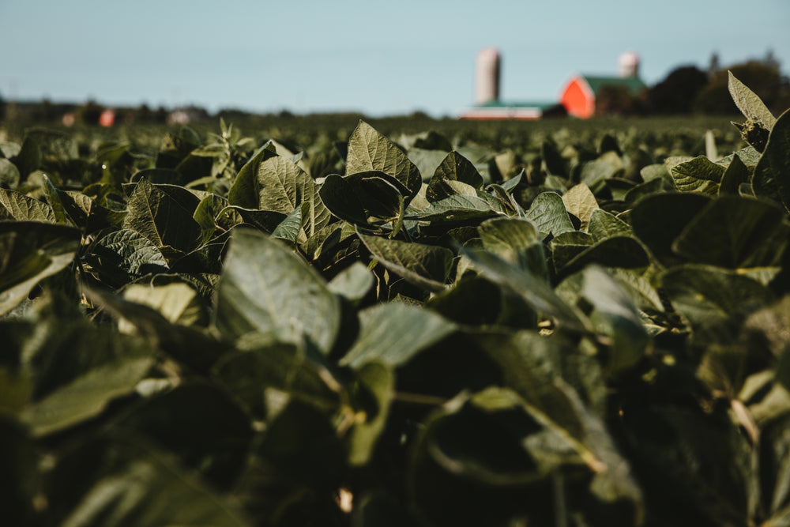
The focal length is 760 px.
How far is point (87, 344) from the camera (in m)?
0.539
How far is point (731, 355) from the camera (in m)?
0.540
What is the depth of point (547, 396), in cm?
53.9
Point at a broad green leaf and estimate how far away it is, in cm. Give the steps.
Position in the image: (87, 394)
Endpoints: (28, 426), (152, 358)
Size in pixels = √((152 − 28)² + (426 − 358)²) = 141 px
Real size ≈ 10.0 cm
Depth = focal length × real size ÷ size in pixels = 760 × 10.0 ÷ 141 = 53.9 cm
